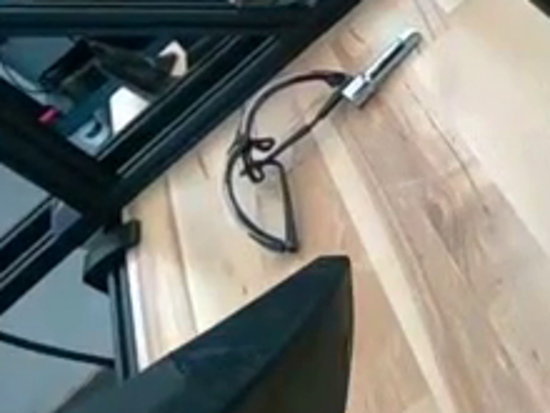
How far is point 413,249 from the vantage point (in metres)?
0.467

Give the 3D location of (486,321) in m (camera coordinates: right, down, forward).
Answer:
(0.108, 0.059, 0.406)

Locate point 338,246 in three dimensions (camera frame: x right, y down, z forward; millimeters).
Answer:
(42, 25, 514)

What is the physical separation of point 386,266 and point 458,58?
6.16 inches

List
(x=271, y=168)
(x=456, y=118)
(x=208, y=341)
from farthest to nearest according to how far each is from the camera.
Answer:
(x=271, y=168)
(x=456, y=118)
(x=208, y=341)

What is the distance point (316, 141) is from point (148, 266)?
0.165m

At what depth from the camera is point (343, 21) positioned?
655mm

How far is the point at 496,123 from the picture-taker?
47.3cm

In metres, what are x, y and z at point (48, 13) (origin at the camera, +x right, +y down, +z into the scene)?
(-0.160, -0.141, 0.623)

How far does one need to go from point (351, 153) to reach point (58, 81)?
242.8 cm

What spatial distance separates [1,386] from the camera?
2.478 metres

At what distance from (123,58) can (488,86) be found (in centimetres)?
40.9

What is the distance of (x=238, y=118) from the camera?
2.248ft

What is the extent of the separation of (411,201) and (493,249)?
0.078m

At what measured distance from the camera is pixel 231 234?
602mm

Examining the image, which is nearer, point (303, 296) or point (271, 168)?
point (303, 296)

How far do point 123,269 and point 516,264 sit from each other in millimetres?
358

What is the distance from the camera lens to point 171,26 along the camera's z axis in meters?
0.642

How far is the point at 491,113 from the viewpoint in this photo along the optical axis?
480 mm

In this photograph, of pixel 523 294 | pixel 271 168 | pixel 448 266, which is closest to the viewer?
pixel 523 294

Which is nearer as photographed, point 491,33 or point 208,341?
point 208,341

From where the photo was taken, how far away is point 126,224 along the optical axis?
0.703 m
